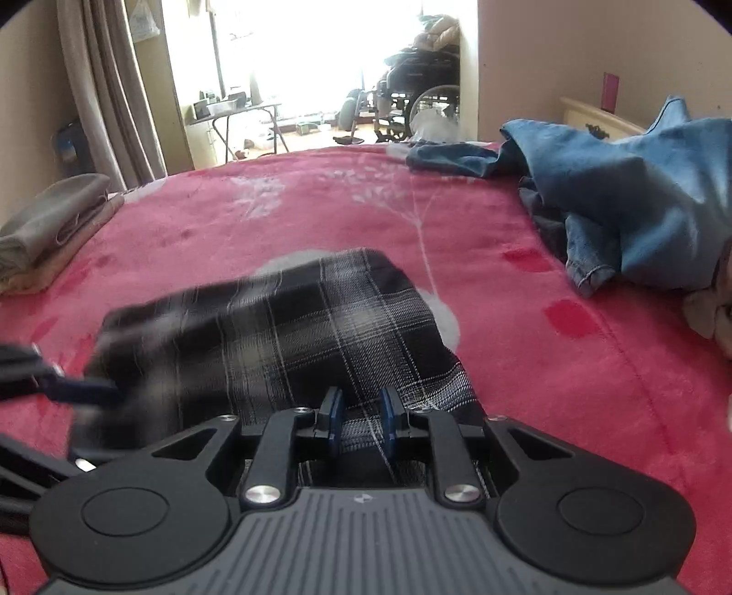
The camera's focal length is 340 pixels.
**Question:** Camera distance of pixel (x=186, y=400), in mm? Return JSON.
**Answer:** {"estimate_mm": 166}

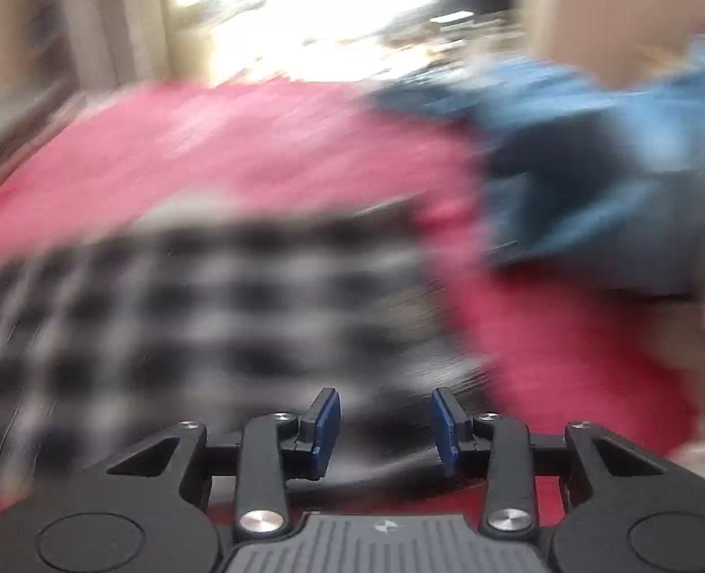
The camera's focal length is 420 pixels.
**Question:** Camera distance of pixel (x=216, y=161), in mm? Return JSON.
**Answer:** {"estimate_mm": 423}

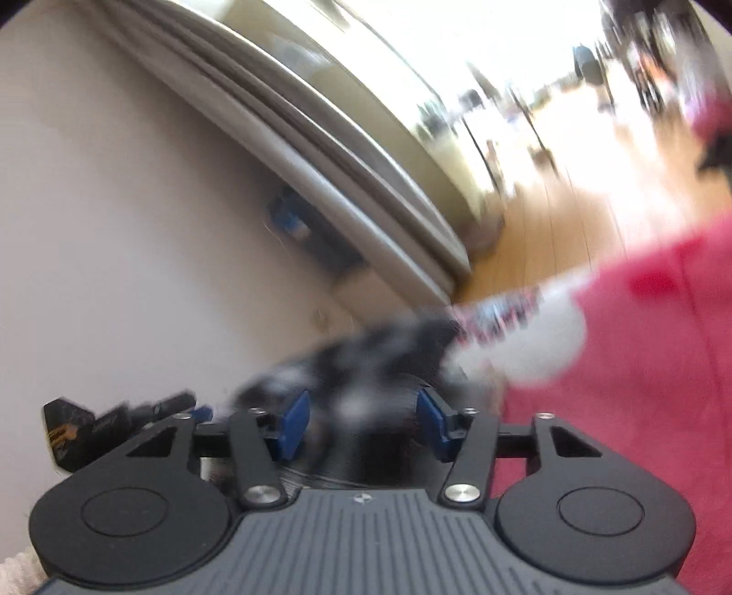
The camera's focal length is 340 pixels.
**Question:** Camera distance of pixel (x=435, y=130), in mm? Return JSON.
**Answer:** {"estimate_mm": 1239}

